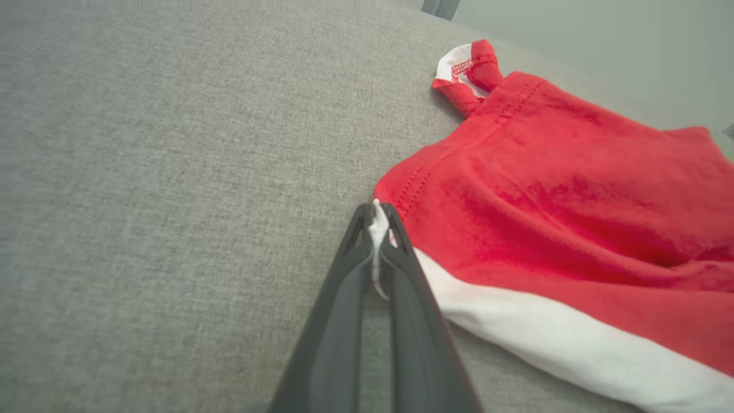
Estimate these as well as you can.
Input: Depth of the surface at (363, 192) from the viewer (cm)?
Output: It's roughly 12.3 centimetres from the lens.
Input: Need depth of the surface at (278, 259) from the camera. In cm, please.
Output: The depth is 9.8 centimetres.
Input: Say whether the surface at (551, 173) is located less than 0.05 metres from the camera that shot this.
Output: No.
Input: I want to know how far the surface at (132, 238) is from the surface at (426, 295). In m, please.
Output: About 0.095 metres, straight-line.
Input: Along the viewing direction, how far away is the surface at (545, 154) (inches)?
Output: The camera is 5.2 inches from the surface at (545, 154).
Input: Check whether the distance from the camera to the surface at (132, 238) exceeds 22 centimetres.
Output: No.
